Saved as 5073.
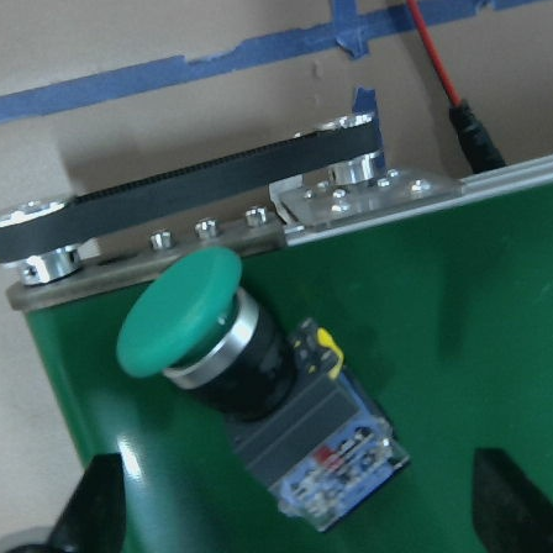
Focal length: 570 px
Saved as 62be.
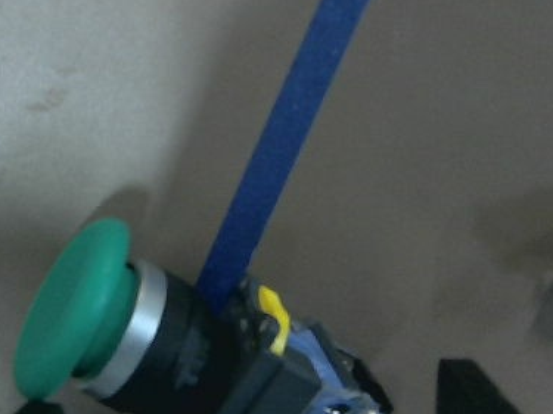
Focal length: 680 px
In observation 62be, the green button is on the left.
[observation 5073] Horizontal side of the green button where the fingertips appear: right
